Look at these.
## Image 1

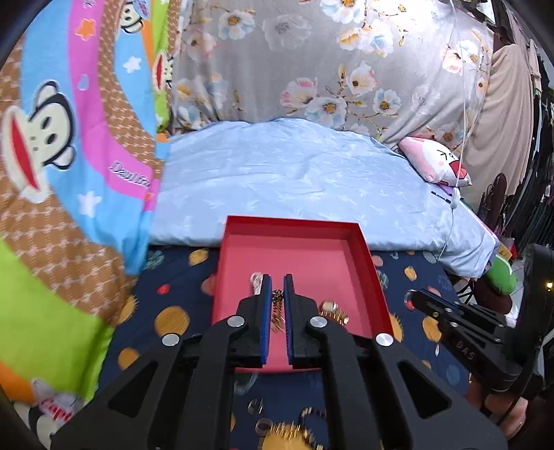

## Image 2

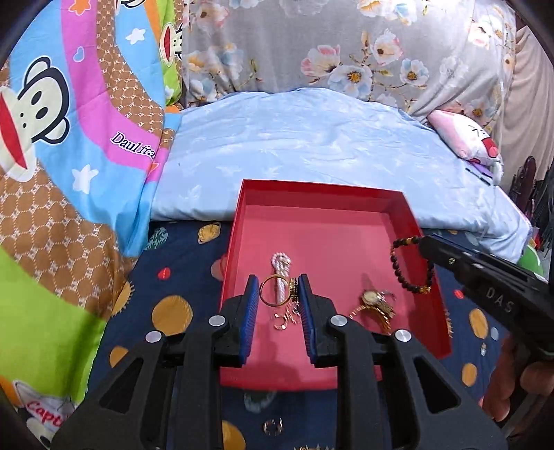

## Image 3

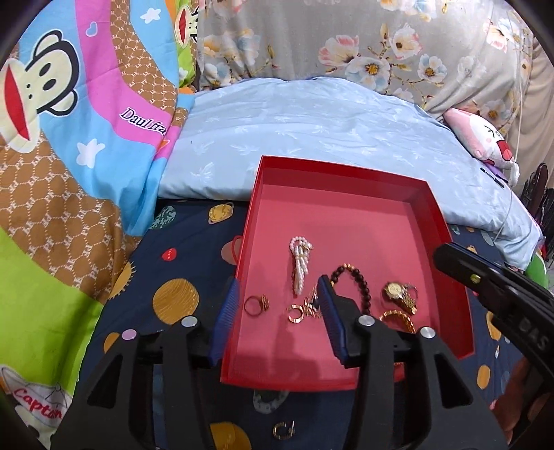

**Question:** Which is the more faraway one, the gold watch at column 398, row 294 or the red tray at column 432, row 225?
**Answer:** red tray

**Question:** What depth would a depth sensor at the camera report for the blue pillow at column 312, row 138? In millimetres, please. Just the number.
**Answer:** 415

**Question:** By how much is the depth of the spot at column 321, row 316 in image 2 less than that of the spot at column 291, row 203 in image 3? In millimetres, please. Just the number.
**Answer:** 191

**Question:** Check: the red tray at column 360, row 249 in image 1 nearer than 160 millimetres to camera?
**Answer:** No.

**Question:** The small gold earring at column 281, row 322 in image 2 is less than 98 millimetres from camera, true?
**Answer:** No.

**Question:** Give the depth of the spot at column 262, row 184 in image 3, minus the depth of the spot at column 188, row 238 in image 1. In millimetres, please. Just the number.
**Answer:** -96

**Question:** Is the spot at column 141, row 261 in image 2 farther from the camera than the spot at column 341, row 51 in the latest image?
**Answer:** No.

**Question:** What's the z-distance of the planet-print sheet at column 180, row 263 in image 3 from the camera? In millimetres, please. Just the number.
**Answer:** 236

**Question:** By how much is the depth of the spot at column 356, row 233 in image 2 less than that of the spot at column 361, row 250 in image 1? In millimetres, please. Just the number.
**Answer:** 66

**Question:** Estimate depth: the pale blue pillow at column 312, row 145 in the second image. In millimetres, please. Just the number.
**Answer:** 492

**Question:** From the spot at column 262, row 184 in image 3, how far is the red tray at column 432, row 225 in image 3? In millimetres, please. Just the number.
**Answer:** 240

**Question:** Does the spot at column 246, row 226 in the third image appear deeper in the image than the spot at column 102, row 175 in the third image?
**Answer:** No.

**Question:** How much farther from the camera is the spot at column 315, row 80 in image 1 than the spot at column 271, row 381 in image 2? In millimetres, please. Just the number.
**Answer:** 672

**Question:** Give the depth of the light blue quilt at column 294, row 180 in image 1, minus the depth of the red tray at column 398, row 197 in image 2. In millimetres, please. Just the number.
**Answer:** 304

